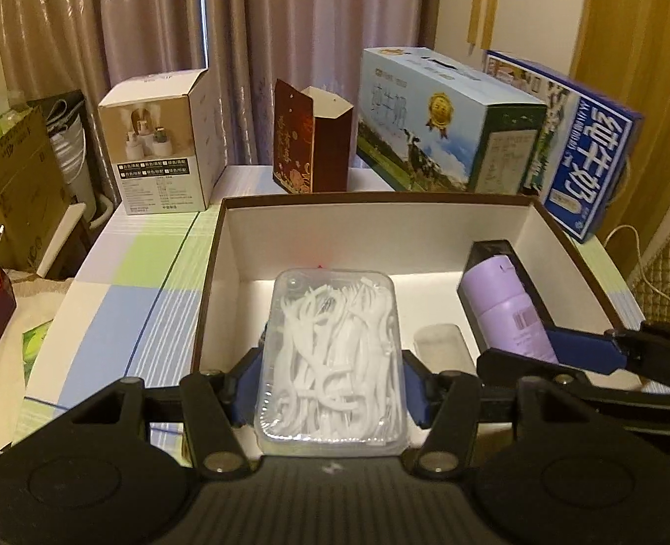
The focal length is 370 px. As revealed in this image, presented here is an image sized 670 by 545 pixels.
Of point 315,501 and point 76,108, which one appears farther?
point 76,108

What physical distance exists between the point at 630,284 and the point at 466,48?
794 mm

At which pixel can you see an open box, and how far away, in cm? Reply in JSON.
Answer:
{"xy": [566, 272], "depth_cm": 32.0}

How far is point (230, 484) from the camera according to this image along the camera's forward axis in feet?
0.18

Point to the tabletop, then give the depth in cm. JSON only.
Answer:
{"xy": [144, 279], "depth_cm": 41.0}

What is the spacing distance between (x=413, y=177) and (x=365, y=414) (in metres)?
0.44

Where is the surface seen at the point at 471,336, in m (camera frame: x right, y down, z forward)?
(0.147, 0.069, 0.371)

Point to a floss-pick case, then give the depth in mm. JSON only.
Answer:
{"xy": [330, 364], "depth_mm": 132}

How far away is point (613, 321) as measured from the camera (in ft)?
0.83

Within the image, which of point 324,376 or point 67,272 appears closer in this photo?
point 324,376

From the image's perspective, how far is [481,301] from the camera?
0.16 metres

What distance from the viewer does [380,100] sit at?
0.52 metres

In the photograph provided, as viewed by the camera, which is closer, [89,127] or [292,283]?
[292,283]

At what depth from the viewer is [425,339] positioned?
14.41 inches

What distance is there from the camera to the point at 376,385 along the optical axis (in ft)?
0.41

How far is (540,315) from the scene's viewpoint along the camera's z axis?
0.967 feet

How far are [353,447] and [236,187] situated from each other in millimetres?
507

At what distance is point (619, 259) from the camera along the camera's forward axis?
77.2 centimetres

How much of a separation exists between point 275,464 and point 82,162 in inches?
59.74

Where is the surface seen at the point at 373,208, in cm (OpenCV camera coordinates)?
(3.8, -6.4, 35.9)
